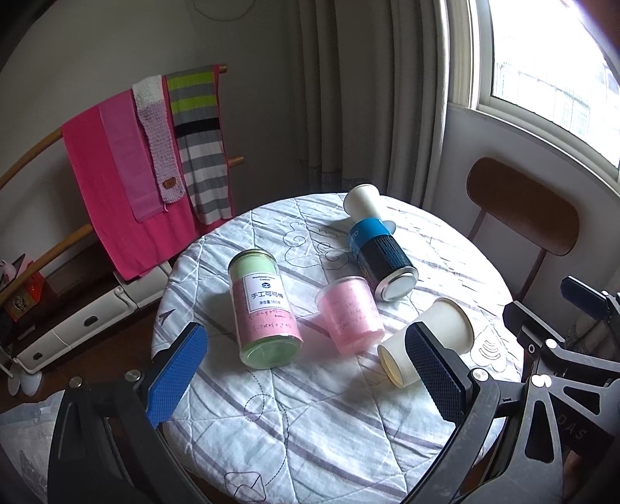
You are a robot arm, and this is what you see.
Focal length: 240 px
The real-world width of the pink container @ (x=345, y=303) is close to 5.9 cm.
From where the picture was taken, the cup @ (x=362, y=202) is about 39.5 cm away.
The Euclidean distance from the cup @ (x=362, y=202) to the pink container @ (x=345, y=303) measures 21.3 cm.
